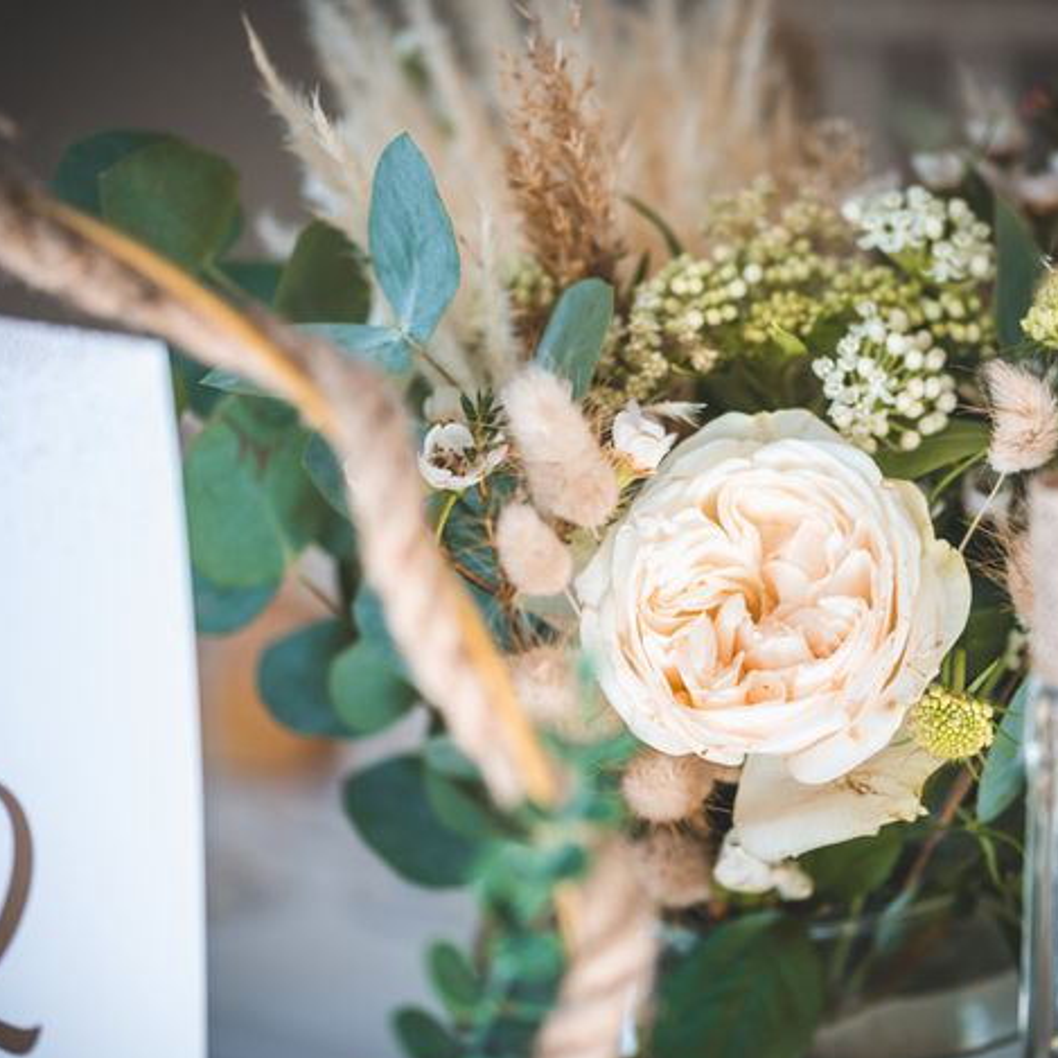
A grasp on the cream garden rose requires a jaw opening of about 9cm.
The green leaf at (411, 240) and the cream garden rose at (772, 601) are 12cm apart.
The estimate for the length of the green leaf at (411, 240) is 5cm.
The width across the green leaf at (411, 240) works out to 2cm.
